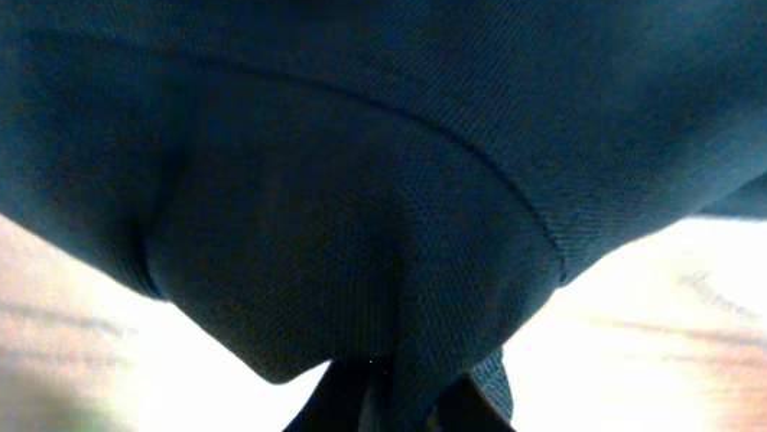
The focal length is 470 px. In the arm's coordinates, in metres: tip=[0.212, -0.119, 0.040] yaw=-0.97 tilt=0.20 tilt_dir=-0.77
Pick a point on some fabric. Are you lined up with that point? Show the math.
Fabric: pixel (631, 54)
Spot straight below the gripper: (359, 212)
Offset right in the image: about 0.080 m
Offset up in the image: about 0.047 m
Image right, in the arm's axes = (cos(yaw), sin(yaw)) = (cos(-0.97), sin(-0.97)) = (0.565, -0.825)
Image up, in the arm's axes = (-sin(yaw), cos(yaw)) = (0.825, 0.565)
Move = offset right * image right + offset up * image up = 0.080 * (0.565, -0.825) + 0.047 * (0.825, 0.565) = (0.084, -0.039) m
Goal = tip + move = (0.212, -0.119) + (0.084, -0.039) = (0.296, -0.158) m
Length of the move = sqrt(0.084^2 + (-0.039)^2) = 0.093 m
Lined up (within 0.02 m)? 0.093 >= 0.02, so no
